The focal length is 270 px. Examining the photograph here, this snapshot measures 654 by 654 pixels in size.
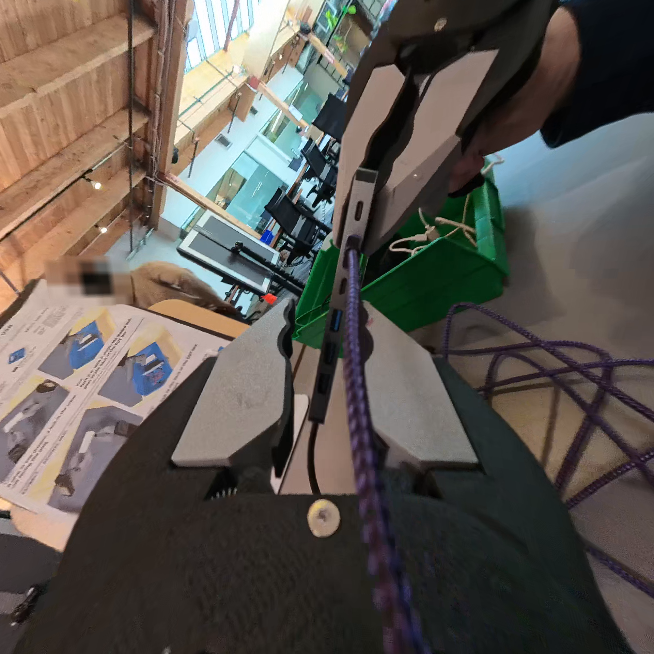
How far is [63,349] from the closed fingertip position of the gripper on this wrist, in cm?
49.7

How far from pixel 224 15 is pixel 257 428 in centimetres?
766.9

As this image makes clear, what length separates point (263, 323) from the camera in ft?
0.36

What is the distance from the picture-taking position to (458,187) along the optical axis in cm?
21.3

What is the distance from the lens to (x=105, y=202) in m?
4.83

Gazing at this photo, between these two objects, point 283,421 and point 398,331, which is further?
point 398,331

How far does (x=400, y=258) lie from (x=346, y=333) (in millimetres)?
369

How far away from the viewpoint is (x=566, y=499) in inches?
6.27

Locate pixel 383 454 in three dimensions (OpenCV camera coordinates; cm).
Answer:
(1.4, 3.2, 6.9)

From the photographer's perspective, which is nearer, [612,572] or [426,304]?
[612,572]

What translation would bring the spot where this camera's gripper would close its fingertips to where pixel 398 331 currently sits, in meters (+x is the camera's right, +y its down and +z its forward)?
(0.028, 0.017, -0.046)

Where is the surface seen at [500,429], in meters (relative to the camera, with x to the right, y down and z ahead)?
(0.044, 0.026, 0.070)

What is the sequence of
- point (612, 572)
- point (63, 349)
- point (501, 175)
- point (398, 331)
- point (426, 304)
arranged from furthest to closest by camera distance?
point (63, 349)
point (501, 175)
point (426, 304)
point (612, 572)
point (398, 331)

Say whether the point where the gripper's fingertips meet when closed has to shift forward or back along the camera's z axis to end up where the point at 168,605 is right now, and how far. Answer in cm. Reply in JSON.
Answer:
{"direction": "back", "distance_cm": 11.2}

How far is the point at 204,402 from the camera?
3.03 inches

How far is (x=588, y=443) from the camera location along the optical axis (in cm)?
16.8

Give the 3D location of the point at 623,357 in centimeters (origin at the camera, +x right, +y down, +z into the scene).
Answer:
(18.9, 1.9, 17.5)

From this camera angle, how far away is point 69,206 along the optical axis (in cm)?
437.0

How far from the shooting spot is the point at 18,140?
2.99 m

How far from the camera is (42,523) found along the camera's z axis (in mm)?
330

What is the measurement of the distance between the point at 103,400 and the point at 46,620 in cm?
44.8

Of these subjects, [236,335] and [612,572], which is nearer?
[612,572]

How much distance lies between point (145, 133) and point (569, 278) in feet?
21.98

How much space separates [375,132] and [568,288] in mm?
201

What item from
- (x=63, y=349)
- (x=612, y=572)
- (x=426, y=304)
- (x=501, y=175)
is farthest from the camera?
(x=63, y=349)

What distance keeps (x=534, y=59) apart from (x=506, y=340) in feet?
0.63

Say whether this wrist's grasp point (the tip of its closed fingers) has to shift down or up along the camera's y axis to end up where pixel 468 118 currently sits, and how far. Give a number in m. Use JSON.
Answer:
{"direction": "up", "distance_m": 0.077}
